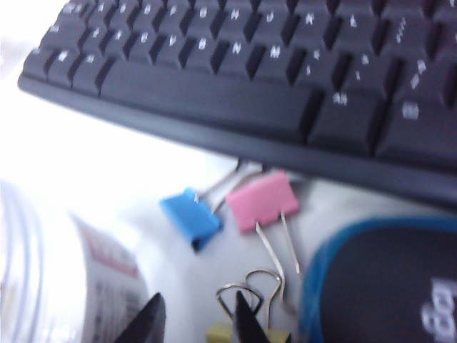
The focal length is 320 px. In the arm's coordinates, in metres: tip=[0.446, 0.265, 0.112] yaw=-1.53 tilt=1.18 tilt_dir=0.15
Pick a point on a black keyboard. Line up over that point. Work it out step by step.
Black keyboard: pixel (285, 79)
Going straight down, the gripper lands at: (227, 315)
Gap right in the picture ≈ 0.031 m
Gap up in the picture ≈ 0.085 m
Picture right, in the arm's axes = (cos(yaw), sin(yaw)) = (cos(-1.53), sin(-1.53)) = (0.041, -0.999)
Picture up, in the arm's axes = (-sin(yaw), cos(yaw)) = (0.999, 0.041)
Move = gap right * picture right + gap up * picture up = 0.031 * (0.041, -0.999) + 0.085 * (0.999, 0.041) = (0.086, -0.027) m
Target = tip + move = (0.446, 0.265) + (0.086, -0.027) = (0.532, 0.238) m
Length of the move = sqrt(0.086^2 + (-0.027)^2) = 0.090 m
Lined up before the move (within 0.02 m)? 0.090 >= 0.02, so no
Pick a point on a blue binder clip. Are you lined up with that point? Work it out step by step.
Blue binder clip: pixel (191, 217)
Going straight down, the gripper lands at: (227, 315)
Gap right in the picture ≈ -0.014 m
Gap up in the picture ≈ 0.036 m
Picture right, in the arm's axes = (cos(yaw), sin(yaw)) = (cos(-1.53), sin(-1.53)) = (0.041, -0.999)
Picture up, in the arm's axes = (-sin(yaw), cos(yaw)) = (0.999, 0.041)
Move = gap right * picture right + gap up * picture up = -0.014 * (0.041, -0.999) + 0.036 * (0.999, 0.041) = (0.035, 0.015) m
Target = tip + move = (0.446, 0.265) + (0.035, 0.015) = (0.481, 0.280) m
Length of the move = sqrt(0.035^2 + 0.015^2) = 0.038 m
Lined up (within 0.02 m)? 0.038 >= 0.02, so no
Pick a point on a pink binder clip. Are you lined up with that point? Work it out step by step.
Pink binder clip: pixel (263, 201)
Going straight down, the gripper lands at: (227, 315)
Gap right in the picture ≈ 0.017 m
Gap up in the picture ≈ 0.038 m
Picture right, in the arm's axes = (cos(yaw), sin(yaw)) = (cos(-1.53), sin(-1.53)) = (0.041, -0.999)
Picture up, in the arm's axes = (-sin(yaw), cos(yaw)) = (0.999, 0.041)
Move = gap right * picture right + gap up * picture up = 0.017 * (0.041, -0.999) + 0.038 * (0.999, 0.041) = (0.039, -0.015) m
Target = tip + move = (0.446, 0.265) + (0.039, -0.015) = (0.485, 0.250) m
Length of the move = sqrt(0.039^2 + (-0.015)^2) = 0.042 m
Lined up (within 0.02 m)? 0.042 >= 0.02, so no
